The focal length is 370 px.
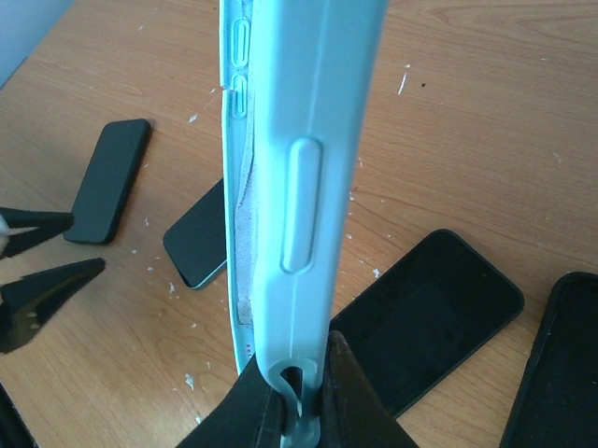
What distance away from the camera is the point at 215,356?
28.0 centimetres

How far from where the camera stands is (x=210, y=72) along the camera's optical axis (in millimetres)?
410

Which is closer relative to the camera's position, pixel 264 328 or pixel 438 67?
pixel 264 328

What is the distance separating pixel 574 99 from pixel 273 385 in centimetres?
29.7

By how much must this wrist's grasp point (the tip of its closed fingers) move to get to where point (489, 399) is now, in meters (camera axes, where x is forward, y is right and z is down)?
(0.113, 0.108, 0.069)

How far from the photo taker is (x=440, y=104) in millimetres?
292

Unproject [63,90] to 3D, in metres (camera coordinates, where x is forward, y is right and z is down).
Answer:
(0.515, -0.335, -0.189)

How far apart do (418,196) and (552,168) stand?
0.09 m

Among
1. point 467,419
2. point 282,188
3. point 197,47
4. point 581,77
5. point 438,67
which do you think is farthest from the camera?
point 197,47

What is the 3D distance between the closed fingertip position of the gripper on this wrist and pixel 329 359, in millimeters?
19

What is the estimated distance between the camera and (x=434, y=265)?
0.24 metres

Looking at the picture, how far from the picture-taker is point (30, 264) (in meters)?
0.40

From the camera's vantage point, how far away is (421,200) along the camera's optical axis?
0.27 m

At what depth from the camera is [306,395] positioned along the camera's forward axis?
2.88 inches

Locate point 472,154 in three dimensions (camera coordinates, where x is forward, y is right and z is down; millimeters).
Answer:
(267, 127, -50)

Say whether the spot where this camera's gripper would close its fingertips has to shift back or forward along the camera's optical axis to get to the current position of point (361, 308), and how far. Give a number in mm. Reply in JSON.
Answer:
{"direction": "forward", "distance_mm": 153}

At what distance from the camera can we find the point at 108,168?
0.40m

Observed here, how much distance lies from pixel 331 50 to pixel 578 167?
0.27 meters

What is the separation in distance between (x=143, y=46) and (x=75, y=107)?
0.405 ft

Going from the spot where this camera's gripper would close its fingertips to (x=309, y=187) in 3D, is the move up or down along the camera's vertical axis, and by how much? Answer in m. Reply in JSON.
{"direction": "up", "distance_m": 0.038}

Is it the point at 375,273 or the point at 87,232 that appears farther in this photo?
the point at 87,232

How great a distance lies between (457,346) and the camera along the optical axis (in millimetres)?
218

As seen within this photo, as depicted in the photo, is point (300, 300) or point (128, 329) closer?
point (300, 300)

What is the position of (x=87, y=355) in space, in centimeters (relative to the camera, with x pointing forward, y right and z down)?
(32.4, -18.9, 11.9)

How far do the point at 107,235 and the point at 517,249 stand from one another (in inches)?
13.86

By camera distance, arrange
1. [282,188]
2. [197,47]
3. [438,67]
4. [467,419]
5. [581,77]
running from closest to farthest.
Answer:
[282,188]
[467,419]
[581,77]
[438,67]
[197,47]
